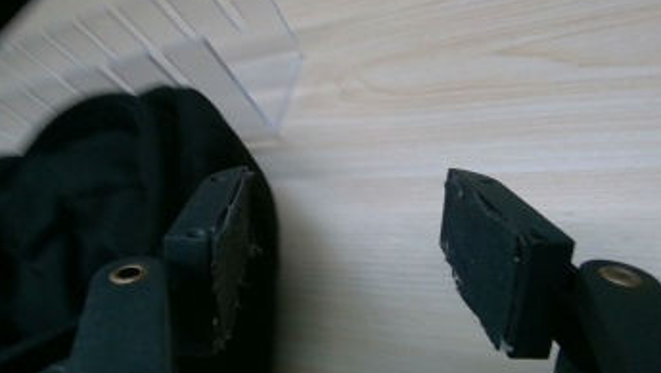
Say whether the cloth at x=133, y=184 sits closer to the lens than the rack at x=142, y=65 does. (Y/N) Y.
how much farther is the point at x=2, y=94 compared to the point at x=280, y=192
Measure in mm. 40 mm.
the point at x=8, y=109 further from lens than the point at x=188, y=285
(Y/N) Y.
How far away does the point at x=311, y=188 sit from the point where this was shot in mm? 202 mm.
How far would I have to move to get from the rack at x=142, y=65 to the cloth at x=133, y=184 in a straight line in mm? 74 mm.
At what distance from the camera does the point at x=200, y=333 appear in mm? 73 mm.
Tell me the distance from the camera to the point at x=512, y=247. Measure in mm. 72 mm.
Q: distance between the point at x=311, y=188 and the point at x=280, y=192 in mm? 17 mm.
